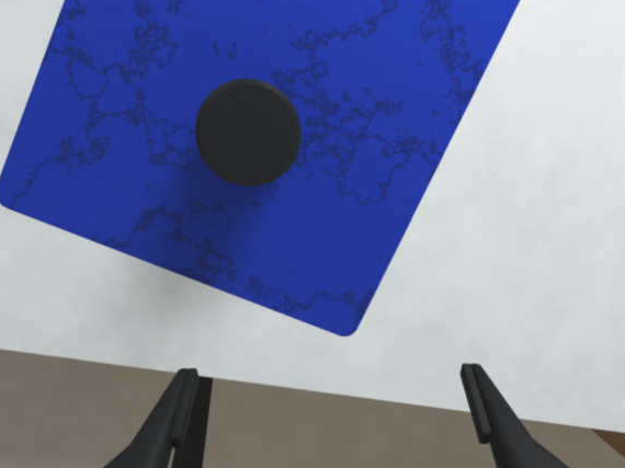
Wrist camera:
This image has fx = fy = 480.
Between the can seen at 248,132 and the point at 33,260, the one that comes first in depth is the can seen at 248,132.
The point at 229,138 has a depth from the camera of 33.2cm.
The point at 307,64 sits 43.4cm from the camera.
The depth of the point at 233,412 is 89.9cm.
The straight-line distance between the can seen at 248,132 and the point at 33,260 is 25.0cm.
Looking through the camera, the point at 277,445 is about 83.1cm away.
